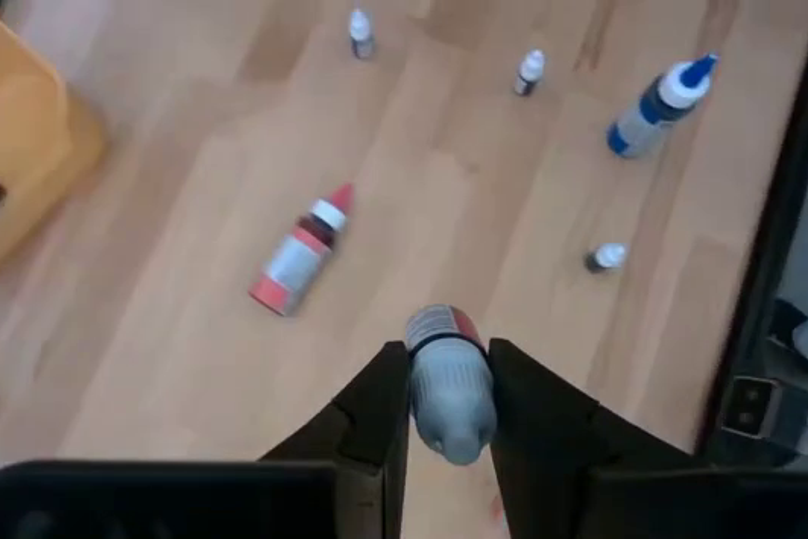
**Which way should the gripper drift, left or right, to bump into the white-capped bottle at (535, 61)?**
right

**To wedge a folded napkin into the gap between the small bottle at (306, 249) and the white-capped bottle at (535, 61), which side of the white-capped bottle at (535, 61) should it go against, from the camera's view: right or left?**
left

